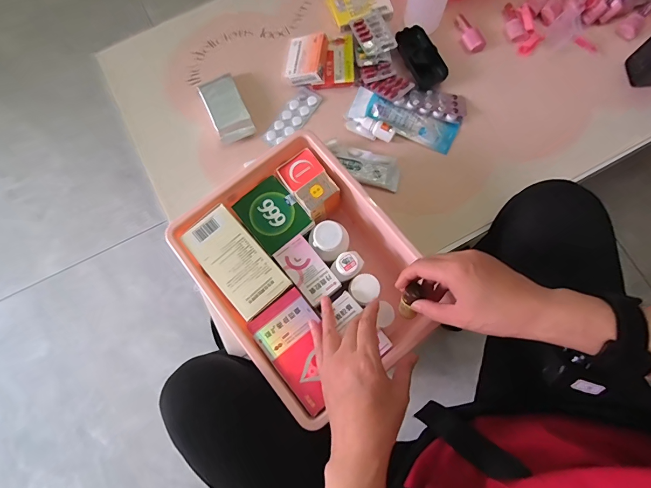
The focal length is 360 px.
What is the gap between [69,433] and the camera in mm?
837

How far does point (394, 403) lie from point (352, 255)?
18.0 centimetres

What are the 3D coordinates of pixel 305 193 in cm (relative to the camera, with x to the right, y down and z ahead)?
(-2.6, -6.6, 47.4)

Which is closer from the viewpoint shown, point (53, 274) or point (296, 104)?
point (296, 104)

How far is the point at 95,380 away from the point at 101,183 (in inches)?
19.34

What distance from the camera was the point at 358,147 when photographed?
59.0cm

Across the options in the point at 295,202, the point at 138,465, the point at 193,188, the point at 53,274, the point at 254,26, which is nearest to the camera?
the point at 295,202

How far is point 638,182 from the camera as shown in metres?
0.87

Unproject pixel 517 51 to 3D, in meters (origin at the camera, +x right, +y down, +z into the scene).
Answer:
(0.330, -0.331, 0.628)

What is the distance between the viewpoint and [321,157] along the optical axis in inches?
19.27

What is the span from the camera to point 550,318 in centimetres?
31.1

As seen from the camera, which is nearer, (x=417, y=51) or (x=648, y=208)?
(x=417, y=51)

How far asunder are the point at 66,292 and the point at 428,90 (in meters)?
0.94

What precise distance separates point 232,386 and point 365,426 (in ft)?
0.57

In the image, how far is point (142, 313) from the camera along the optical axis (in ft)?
2.90

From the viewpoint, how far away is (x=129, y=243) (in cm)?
93.6

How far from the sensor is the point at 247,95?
0.60 m

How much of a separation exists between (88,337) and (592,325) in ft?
3.25

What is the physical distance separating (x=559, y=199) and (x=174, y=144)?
0.57 m

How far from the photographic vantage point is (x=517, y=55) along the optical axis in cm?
62.9

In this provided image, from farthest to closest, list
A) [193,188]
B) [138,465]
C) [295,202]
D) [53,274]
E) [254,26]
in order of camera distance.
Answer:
[53,274] → [138,465] → [254,26] → [193,188] → [295,202]

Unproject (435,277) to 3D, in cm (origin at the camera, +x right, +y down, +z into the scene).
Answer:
(10.6, 3.2, 35.3)

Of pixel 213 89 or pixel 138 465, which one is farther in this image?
pixel 138 465
